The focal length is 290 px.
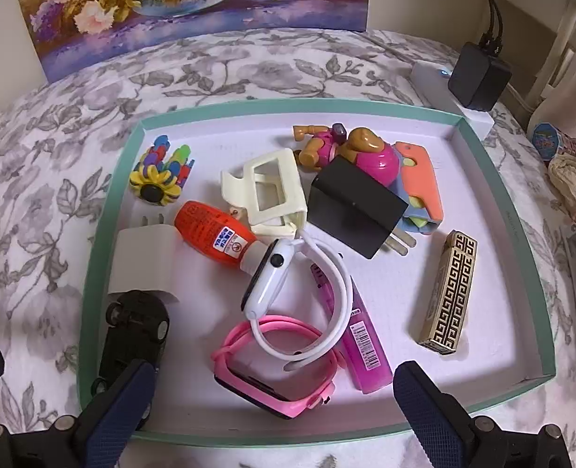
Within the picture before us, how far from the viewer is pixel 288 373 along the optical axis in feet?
0.465

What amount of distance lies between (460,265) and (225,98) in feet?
0.829

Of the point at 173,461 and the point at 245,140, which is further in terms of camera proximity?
the point at 245,140

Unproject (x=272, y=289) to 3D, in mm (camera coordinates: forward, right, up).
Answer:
(117, -7, -23)

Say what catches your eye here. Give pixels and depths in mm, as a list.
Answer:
- whole tray (98, 275): 149 mm

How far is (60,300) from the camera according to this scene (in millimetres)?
162

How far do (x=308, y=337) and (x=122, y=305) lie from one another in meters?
0.102

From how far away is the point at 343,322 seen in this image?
12.2cm

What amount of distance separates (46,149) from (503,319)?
0.491 meters

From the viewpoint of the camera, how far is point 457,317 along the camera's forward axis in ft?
0.467

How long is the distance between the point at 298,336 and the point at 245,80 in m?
0.268

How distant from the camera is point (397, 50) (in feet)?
1.123

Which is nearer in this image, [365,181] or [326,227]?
[365,181]

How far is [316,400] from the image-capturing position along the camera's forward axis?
121mm

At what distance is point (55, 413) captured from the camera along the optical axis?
0.119m

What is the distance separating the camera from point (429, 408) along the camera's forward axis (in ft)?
0.230

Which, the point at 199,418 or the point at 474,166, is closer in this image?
the point at 199,418

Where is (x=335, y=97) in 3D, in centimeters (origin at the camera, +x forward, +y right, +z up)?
(26.8, 4.9, 14.0)
